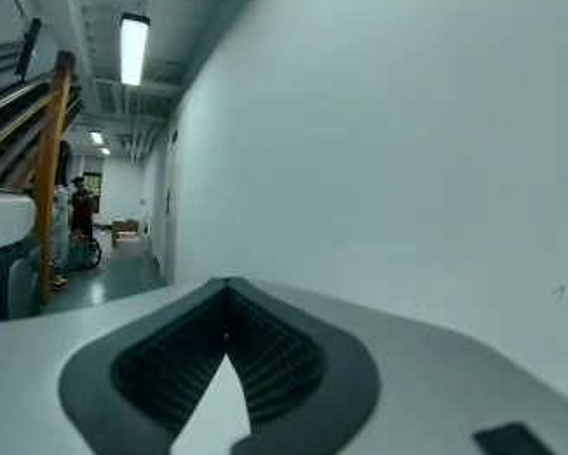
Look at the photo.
Q1. Find the corridor and give the pixel. (Use "None" if it's out of view.)
A1. column 121, row 274

Q2. What's the depth to the surface at column 33, row 246? Use a full sentence.
A2. The estimated depth of the surface at column 33, row 246 from the camera is 1.47 meters.

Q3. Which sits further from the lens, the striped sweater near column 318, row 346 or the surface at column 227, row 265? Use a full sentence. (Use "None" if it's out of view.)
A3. None

Q4. How far does the surface at column 410, row 4 lie from the point of view of this shot? Use a full sentence.
A4. In camera coordinates, the surface at column 410, row 4 has a depth of 0.44 meters.

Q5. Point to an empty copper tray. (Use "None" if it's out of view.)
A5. None

